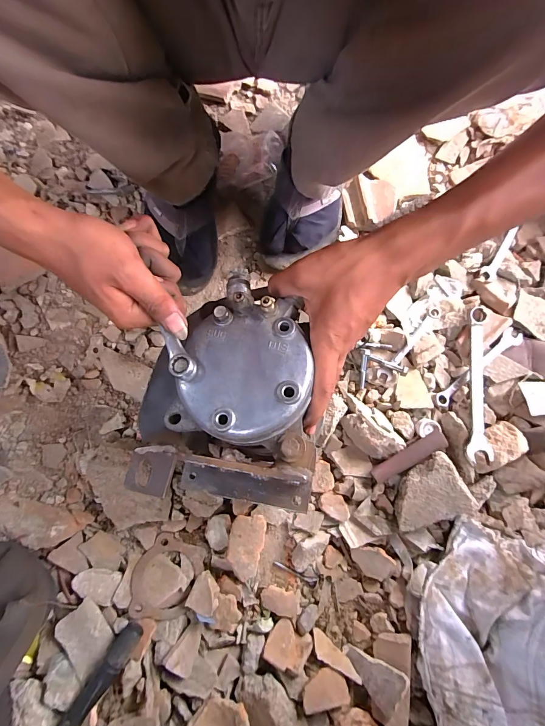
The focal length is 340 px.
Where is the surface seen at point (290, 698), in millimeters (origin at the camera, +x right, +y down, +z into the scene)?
(20, 384, 393)

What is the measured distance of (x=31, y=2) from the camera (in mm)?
177

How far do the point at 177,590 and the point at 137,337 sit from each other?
32.6 cm

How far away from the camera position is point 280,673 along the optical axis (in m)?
0.402

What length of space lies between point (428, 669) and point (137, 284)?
1.663 feet

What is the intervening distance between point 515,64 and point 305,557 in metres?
0.478

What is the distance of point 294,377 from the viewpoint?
0.873 feet

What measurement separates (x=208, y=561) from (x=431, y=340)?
0.411m

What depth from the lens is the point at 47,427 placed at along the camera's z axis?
46.0 centimetres

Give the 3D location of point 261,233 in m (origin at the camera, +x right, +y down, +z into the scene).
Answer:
(-0.015, -0.183, 0.486)

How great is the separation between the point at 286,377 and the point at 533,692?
455 millimetres

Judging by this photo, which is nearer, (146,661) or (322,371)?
(322,371)

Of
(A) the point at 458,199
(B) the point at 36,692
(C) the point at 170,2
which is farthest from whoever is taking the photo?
(B) the point at 36,692

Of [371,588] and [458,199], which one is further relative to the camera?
[371,588]

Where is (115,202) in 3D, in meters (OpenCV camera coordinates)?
(-0.235, -0.241, 0.517)

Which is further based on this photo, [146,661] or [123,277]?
[146,661]

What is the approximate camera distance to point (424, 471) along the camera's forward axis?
0.417 m

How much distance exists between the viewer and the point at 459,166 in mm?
551

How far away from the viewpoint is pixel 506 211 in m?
0.229

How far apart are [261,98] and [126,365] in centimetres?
48.1

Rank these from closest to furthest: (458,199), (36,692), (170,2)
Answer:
1. (458,199)
2. (170,2)
3. (36,692)

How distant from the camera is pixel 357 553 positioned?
1.428 feet

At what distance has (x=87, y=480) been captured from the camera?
43.6 centimetres
